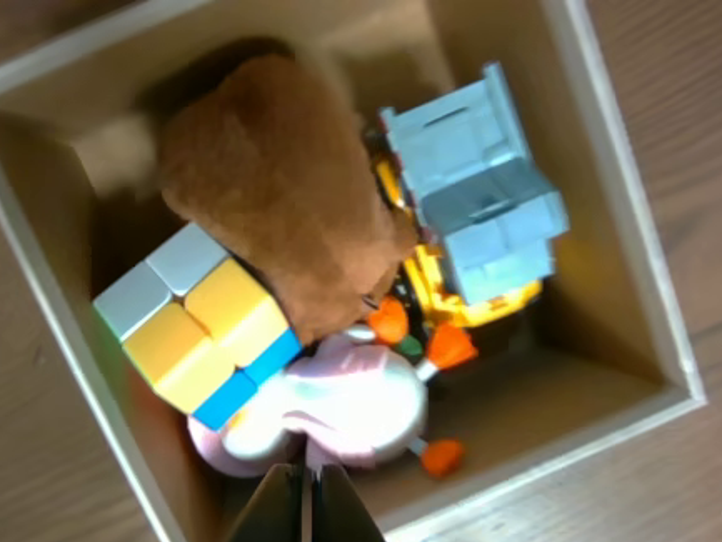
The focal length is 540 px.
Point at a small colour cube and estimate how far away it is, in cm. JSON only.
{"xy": [185, 367], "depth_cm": 18.5}
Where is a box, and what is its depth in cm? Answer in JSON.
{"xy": [55, 114], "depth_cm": 19.7}
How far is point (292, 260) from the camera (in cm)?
19.0
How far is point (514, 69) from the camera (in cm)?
19.4
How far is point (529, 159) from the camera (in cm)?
20.0
